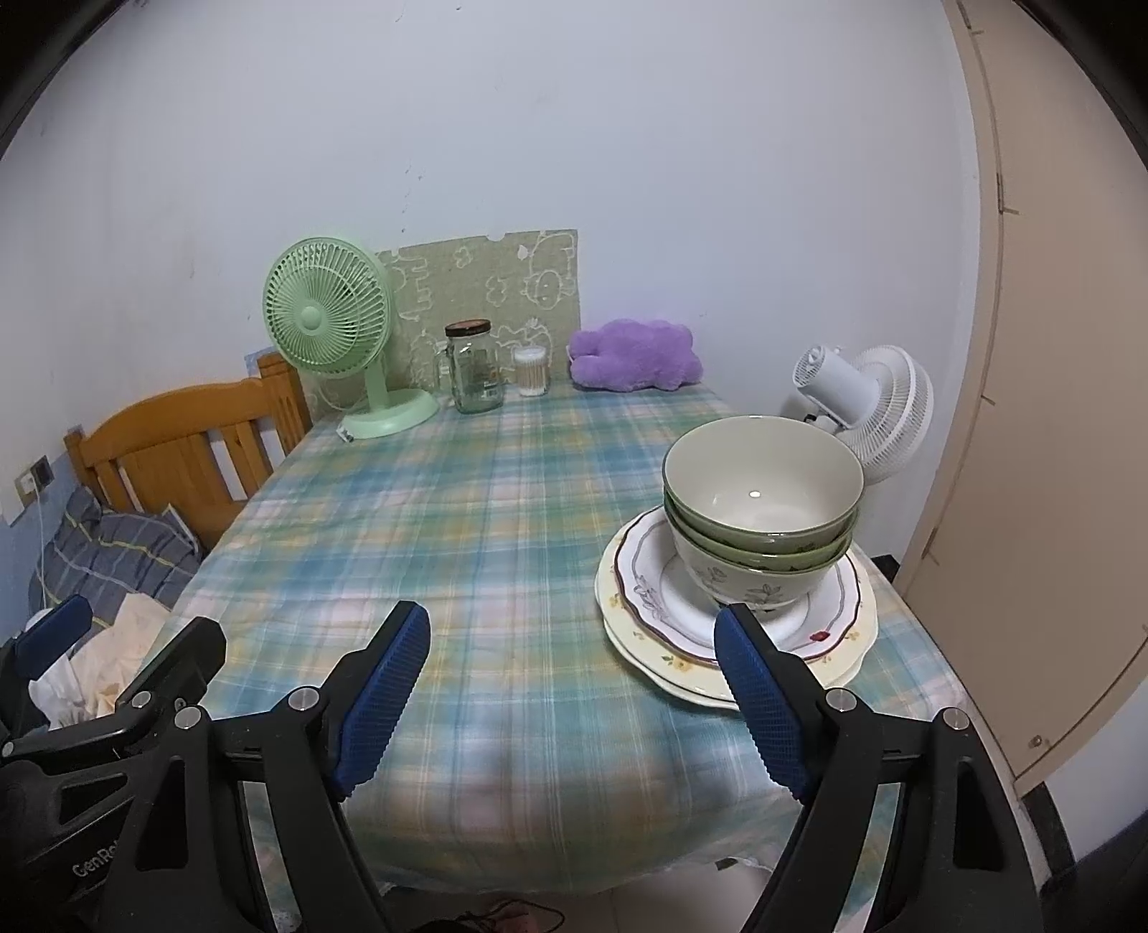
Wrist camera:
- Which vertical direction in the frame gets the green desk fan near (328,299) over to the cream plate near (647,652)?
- down
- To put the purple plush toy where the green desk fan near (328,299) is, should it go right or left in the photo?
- left
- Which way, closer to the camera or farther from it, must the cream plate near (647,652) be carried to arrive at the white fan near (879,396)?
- farther
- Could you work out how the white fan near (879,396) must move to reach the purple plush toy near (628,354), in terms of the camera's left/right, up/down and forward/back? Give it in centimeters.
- 46.1 cm to the left, then 5.4 cm up, then 5.8 cm forward
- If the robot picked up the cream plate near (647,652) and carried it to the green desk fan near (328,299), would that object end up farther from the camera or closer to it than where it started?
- farther
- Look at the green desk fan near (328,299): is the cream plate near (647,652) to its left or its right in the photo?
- right
